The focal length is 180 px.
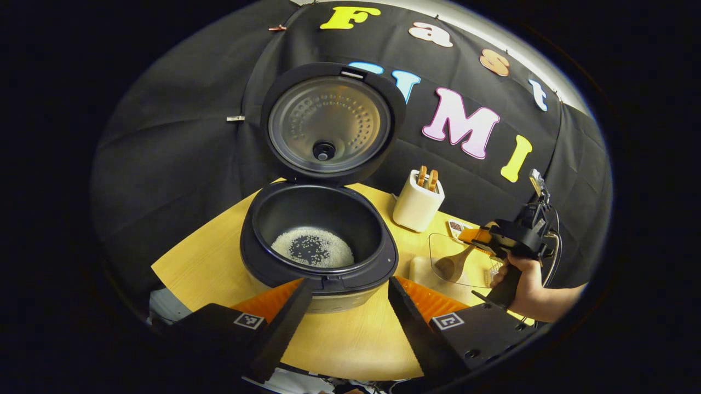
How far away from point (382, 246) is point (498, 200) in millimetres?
926

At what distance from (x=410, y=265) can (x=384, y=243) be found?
21.1 centimetres

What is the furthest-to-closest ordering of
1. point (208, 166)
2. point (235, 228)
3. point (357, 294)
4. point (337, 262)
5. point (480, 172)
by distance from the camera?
point (480, 172), point (208, 166), point (235, 228), point (337, 262), point (357, 294)

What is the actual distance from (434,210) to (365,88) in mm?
444

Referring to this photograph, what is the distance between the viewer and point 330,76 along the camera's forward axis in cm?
18.0

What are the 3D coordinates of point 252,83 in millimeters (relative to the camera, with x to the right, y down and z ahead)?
(-494, -675, 580)

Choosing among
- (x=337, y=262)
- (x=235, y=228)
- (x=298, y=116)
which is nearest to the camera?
(x=298, y=116)

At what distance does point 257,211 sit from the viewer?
0.225 metres

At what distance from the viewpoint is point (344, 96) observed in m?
0.218

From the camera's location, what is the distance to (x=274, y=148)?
0.271m

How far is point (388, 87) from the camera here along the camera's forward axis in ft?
0.648

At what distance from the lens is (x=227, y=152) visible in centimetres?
70.0

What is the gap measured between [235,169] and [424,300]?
100.3cm

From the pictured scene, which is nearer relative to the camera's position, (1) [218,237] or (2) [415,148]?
(1) [218,237]

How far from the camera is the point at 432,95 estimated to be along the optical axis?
566mm

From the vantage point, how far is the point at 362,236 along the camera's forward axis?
0.321 m

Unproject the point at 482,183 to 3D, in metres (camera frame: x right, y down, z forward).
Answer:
(0.682, -0.106, 0.706)

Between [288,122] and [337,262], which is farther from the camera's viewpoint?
[337,262]

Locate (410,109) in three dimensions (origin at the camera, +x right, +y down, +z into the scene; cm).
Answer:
(26.0, -45.0, 62.5)

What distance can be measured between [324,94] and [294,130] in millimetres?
87

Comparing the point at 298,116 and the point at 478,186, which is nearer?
the point at 298,116

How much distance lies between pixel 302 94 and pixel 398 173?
2.108 ft

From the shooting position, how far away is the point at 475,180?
0.712 metres
